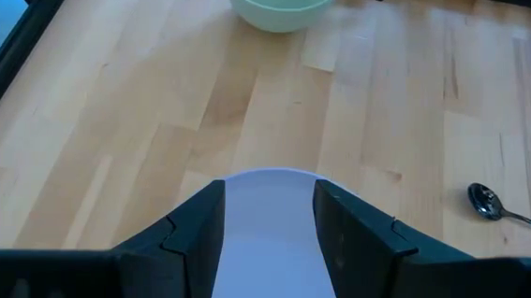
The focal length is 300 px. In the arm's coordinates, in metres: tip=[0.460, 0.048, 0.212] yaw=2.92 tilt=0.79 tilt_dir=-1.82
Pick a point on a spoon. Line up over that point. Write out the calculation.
Spoon: pixel (485, 200)
Going straight down, the gripper lands at: (248, 254)
Error right in the image ~ 0.261 m
Error up in the image ~ 0.057 m
Image right, in the arm's axes = (cos(yaw), sin(yaw)) = (cos(2.92), sin(2.92)) = (-0.976, 0.220)
Image up, in the arm's axes = (-sin(yaw), cos(yaw)) = (-0.220, -0.976)
Move = error right * image right + error up * image up = 0.261 * (-0.976, 0.220) + 0.057 * (-0.220, -0.976) = (-0.267, 0.002) m
Target = tip + move = (0.460, 0.048) + (-0.267, 0.002) = (0.193, 0.050) m
Distance to move = sqrt((-0.267)**2 + 0.002**2) = 0.267 m
Already lined up (within 0.02 m)? 0.267 >= 0.02, so no
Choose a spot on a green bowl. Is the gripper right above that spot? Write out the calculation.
Green bowl: pixel (281, 0)
Going straight down, the gripper lands at: (248, 254)
Error right in the image ~ 0.049 m
Error up in the image ~ 0.351 m
Image right, in the arm's axes = (cos(yaw), sin(yaw)) = (cos(2.92), sin(2.92)) = (-0.976, 0.220)
Image up, in the arm's axes = (-sin(yaw), cos(yaw)) = (-0.220, -0.976)
Move = error right * image right + error up * image up = 0.049 * (-0.976, 0.220) + 0.351 * (-0.220, -0.976) = (-0.125, -0.332) m
Target = tip + move = (0.460, 0.048) + (-0.125, -0.332) = (0.335, -0.284) m
Distance to move = sqrt((-0.125)**2 + (-0.332)**2) = 0.355 m
Lined up (within 0.02 m)? 0.355 >= 0.02, so no
